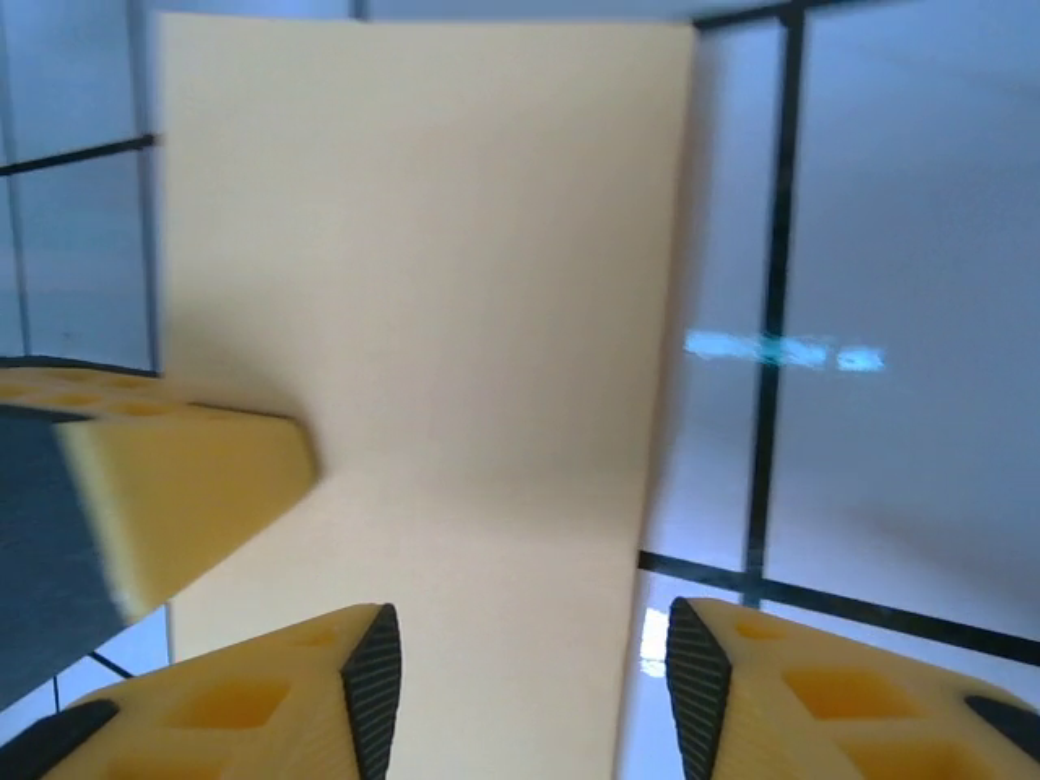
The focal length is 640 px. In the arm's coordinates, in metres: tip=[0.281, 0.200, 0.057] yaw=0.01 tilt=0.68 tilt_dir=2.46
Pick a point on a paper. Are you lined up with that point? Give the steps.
Paper: at (455, 325)
Going straight down, the gripper lands at: (645, 557)
Gap right in the image ≈ -0.045 m
Gap up in the image ≈ 0.048 m
Image right, in the arm's axes = (cos(yaw), sin(yaw)) = (cos(0.01), sin(0.01)) = (1.000, 0.010)
Image up, in the arm's axes = (-sin(yaw), cos(yaw)) = (-0.010, 1.000)
Move = gap right · image right + gap up · image up = -0.045 · (1.000, 0.010) + 0.048 · (-0.010, 1.000) = (-0.045, 0.048) m
Target = tip + move = (0.281, 0.200) + (-0.045, 0.048) = (0.236, 0.248) m
Distance to move = √((-0.045)² + 0.048²) = 0.066 m
Lined up (within 0.02 m)? 0.066 ≥ 0.02, so no
